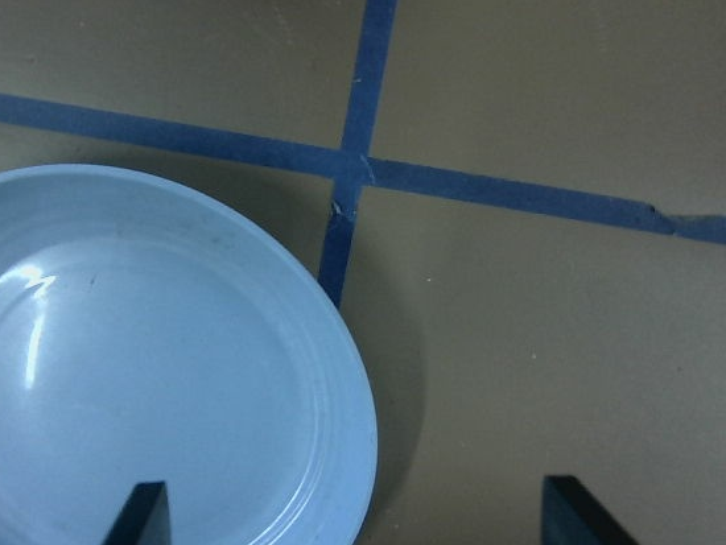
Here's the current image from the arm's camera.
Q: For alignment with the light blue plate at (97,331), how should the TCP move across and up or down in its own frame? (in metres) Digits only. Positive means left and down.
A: [+0.092, -0.029]
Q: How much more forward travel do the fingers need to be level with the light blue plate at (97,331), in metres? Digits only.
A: 0.077
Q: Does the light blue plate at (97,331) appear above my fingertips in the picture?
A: yes
